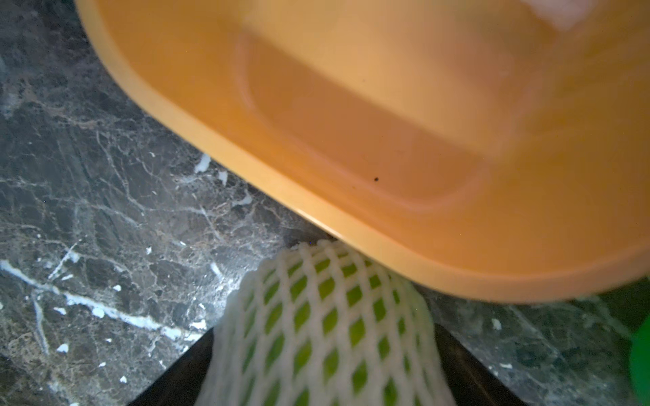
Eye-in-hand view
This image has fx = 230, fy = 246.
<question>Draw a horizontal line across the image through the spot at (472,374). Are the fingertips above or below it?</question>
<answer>Above</answer>
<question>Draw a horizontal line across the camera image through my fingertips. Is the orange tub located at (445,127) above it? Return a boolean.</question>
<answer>True</answer>
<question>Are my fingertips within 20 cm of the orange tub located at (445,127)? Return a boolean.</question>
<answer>True</answer>
